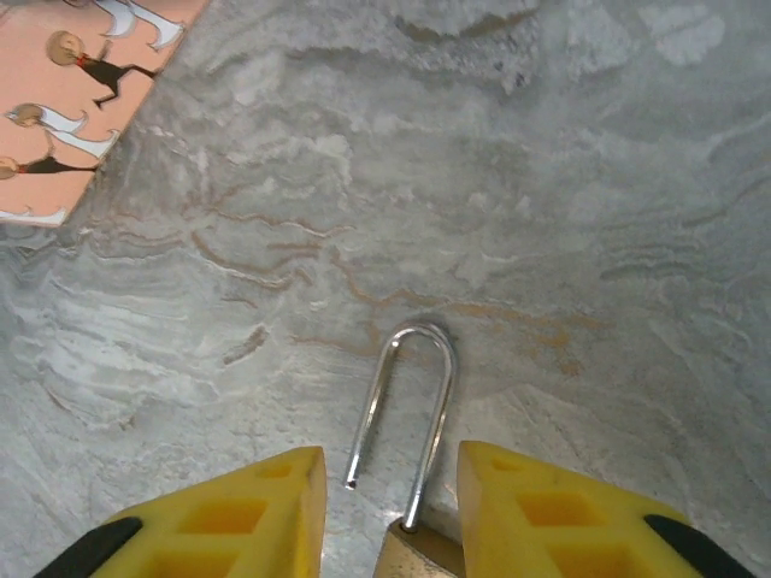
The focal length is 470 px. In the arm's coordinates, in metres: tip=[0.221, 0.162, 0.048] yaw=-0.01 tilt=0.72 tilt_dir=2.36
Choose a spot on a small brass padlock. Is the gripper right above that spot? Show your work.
Small brass padlock: pixel (413, 553)
Where the gripper would land: (463, 428)
Gap right in the image ≈ -0.010 m
Gap up in the image ≈ -0.030 m
Image right, in the arm's axes = (cos(yaw), sin(yaw)) = (cos(-0.01), sin(-0.01)) = (1.000, -0.010)
Image up, in the arm's axes = (-sin(yaw), cos(yaw)) = (0.010, 1.000)
Move = gap right × image right + gap up × image up = -0.010 × (1.000, -0.010) + (-0.030) × (0.010, 1.000) = (-0.010, -0.030) m
Target = tip + move = (0.221, 0.162) + (-0.010, -0.030) = (0.211, 0.132) m
Distance to move = √((-0.010)² + (-0.030)²) = 0.032 m
Lined up (within 0.02 m)? 0.032 ≥ 0.02, so no
